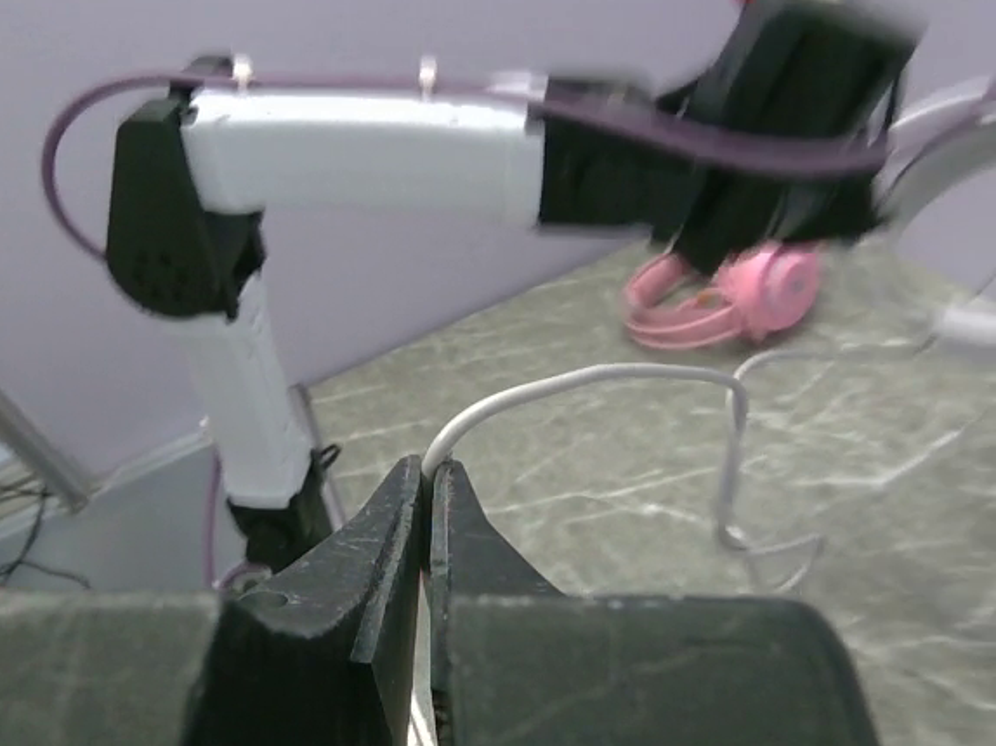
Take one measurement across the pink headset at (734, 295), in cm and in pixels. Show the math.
Actual span ≈ 20.7 cm
Opposite edges: (621, 307), (818, 287)
Span in pixels = √((818 - 621)² + (307 - 287)²) = 198 px
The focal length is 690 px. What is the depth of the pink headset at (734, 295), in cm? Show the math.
Depth = focal length · actual span / span in pixels = 690 · 20.7 / 198 = 72.1 cm
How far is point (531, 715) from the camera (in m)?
0.030
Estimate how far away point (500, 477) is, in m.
0.704
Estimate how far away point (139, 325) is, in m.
0.776
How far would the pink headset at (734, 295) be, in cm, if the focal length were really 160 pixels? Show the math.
Depth = focal length · actual span / span in pixels = 160 · 20.7 / 198 = 16.7 cm
